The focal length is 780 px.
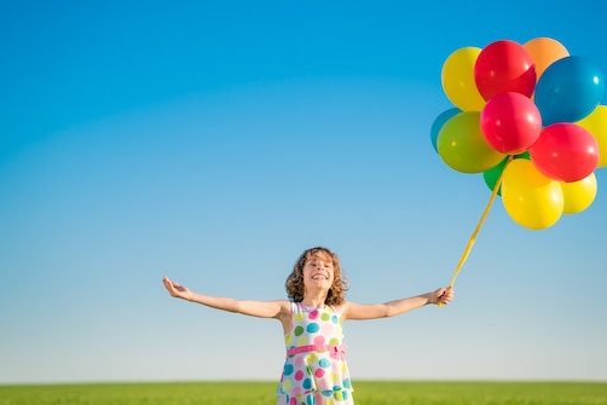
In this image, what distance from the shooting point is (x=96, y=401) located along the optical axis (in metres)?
24.2

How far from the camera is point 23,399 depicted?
2530 cm

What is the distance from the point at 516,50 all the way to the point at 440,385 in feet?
150

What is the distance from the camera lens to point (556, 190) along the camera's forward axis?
6.76 metres

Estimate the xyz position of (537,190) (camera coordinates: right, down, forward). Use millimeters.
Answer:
(2002, -103, 6628)

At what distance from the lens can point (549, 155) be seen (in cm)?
634

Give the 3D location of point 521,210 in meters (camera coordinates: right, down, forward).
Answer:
(1.89, 0.07, 6.71)

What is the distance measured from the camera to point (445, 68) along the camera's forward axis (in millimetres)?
7210

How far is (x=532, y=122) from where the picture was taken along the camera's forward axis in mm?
6226

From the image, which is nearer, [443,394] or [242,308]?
[242,308]

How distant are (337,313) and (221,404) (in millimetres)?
15642

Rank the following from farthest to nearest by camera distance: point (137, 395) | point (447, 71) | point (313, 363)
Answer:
point (137, 395)
point (447, 71)
point (313, 363)

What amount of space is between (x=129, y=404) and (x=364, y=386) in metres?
27.4

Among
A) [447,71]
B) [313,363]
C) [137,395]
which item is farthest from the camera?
[137,395]

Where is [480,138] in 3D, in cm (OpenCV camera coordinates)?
(152, -55, 664)

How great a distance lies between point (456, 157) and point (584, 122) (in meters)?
1.22

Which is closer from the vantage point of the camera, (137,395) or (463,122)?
(463,122)

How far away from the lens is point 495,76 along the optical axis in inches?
257

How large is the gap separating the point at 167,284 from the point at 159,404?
1652 centimetres

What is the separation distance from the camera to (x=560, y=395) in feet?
98.4

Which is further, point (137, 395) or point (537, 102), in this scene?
point (137, 395)

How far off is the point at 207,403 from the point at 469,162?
56.7 feet

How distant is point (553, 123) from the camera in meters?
6.55
